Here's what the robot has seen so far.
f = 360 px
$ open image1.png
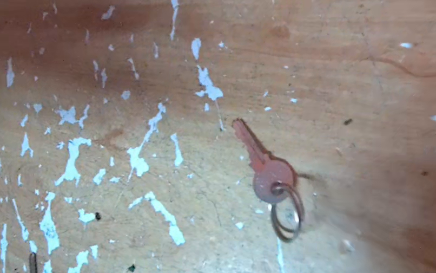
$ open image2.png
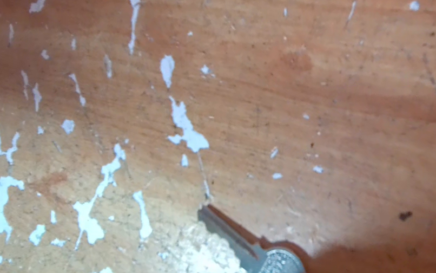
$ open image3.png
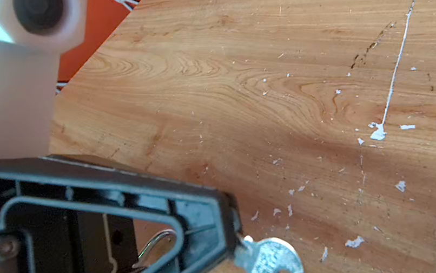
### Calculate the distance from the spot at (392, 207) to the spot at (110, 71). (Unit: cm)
49 centimetres

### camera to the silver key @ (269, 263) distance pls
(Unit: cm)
11 centimetres

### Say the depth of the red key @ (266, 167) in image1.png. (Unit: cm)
15 centimetres

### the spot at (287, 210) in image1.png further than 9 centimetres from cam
Yes

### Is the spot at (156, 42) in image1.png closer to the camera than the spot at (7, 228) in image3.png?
No

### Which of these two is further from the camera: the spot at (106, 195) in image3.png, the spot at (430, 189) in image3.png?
The spot at (430, 189) in image3.png

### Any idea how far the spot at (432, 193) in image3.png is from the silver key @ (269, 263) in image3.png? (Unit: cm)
15 centimetres

